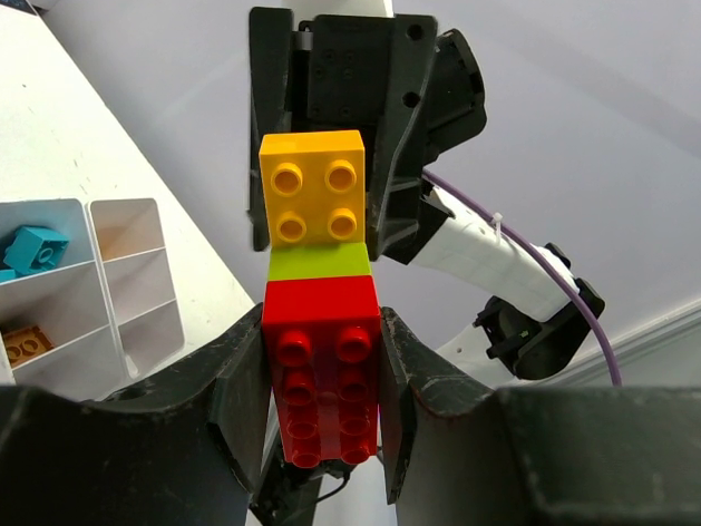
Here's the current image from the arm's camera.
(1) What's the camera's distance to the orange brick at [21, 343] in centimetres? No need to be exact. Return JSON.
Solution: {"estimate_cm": 35}
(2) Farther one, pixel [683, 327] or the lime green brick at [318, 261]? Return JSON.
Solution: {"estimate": "pixel [683, 327]"}
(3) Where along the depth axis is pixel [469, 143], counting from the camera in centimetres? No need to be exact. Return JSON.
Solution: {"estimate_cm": 73}
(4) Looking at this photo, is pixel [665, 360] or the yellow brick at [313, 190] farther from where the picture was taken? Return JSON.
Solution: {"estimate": "pixel [665, 360]"}
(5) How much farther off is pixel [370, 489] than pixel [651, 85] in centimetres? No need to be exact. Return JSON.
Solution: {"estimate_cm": 12}
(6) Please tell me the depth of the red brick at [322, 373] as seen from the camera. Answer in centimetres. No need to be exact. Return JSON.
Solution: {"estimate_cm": 13}
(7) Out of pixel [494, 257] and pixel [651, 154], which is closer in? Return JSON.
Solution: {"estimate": "pixel [494, 257]"}
